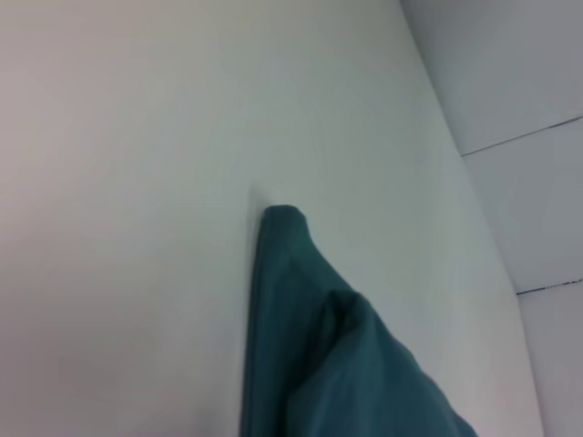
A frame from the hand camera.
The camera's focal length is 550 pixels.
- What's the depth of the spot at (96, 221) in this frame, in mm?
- Close to 161 mm.
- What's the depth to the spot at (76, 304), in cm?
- 14.6 cm, roughly.
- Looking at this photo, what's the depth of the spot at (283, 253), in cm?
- That's 25.0 cm.
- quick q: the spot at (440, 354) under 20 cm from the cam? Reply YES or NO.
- NO
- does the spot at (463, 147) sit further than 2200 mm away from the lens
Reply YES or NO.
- NO
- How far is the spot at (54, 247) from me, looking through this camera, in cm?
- 14.5 cm from the camera.
